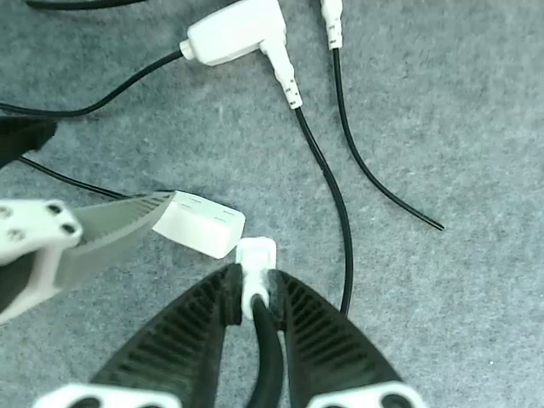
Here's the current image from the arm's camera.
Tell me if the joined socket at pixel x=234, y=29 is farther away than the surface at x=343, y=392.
yes

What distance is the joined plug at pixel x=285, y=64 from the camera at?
roughly 20 centimeters

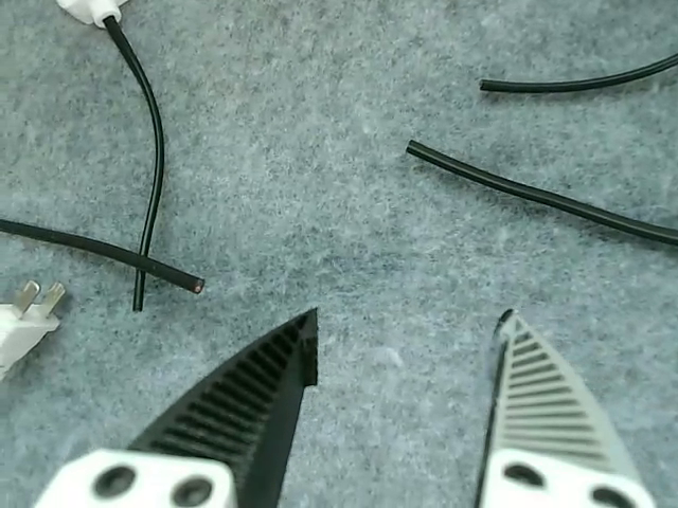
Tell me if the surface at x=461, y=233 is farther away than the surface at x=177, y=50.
no

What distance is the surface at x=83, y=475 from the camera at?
roughly 7 centimeters

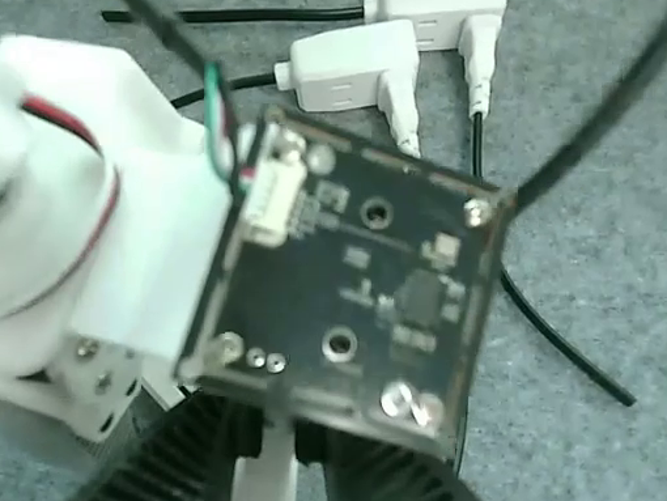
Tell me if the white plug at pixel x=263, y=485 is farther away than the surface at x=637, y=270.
no

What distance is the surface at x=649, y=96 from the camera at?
roughly 25 centimeters

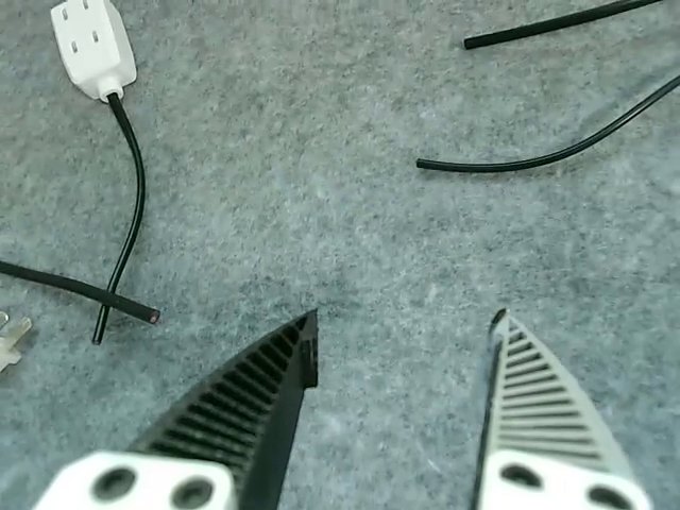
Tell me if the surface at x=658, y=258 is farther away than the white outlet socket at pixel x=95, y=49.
no

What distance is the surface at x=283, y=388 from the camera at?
roughly 10 centimeters

